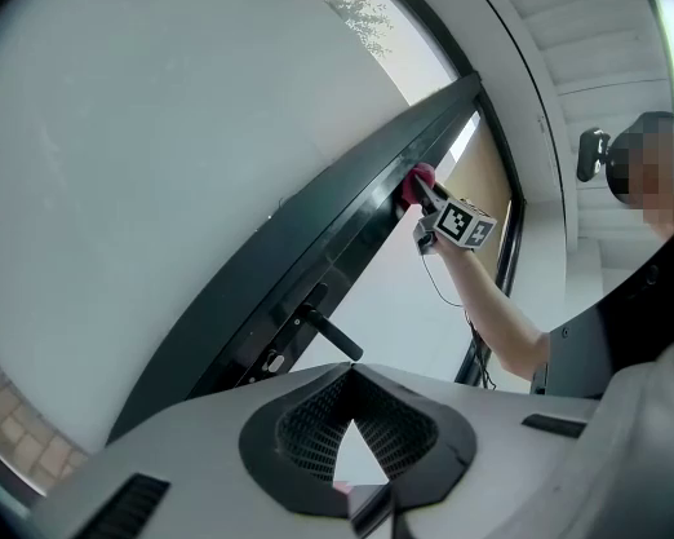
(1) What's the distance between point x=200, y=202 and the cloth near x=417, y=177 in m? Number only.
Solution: 0.408
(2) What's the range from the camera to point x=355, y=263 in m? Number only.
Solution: 0.359
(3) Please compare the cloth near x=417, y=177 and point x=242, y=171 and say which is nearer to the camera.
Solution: point x=242, y=171
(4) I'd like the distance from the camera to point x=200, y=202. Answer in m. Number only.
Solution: 0.245
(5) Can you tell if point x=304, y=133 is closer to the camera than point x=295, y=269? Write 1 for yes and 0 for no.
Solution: 0
